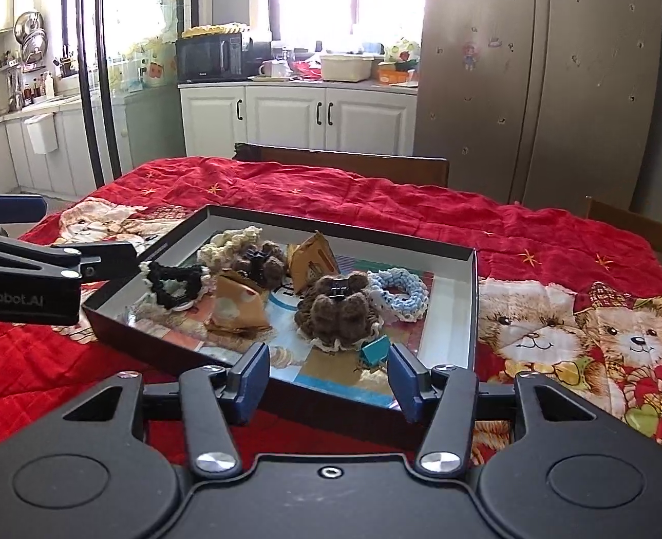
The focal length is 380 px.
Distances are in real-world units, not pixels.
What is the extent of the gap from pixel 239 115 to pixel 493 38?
1.352m

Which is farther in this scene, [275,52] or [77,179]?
[77,179]

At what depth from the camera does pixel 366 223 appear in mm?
491

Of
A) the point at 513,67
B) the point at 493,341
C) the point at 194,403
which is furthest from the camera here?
the point at 513,67

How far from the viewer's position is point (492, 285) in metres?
0.382

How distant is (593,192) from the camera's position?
3.869ft

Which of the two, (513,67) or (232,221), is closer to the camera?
(232,221)

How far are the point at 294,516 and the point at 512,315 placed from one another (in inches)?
13.74

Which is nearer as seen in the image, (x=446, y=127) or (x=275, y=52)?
(x=446, y=127)

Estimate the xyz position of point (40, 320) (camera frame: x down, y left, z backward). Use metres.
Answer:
(0.019, 0.103, -0.106)

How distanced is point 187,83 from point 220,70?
0.795 feet

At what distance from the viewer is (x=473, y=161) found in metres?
1.307

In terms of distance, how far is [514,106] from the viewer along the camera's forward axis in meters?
1.148

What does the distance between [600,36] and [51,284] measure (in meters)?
1.518

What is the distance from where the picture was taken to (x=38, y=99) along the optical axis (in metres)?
2.536

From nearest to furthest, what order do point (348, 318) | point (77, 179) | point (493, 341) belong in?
point (348, 318), point (493, 341), point (77, 179)

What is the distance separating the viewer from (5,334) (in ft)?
0.975

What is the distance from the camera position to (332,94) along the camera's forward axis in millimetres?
1699

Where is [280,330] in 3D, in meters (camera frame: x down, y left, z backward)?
(0.052, 0.043, -0.324)

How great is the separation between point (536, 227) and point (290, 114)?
1.582 meters

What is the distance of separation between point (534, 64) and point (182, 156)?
2068mm

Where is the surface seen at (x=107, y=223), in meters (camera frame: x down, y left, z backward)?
(-0.066, 0.332, -0.496)

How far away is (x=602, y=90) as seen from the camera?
98.5cm
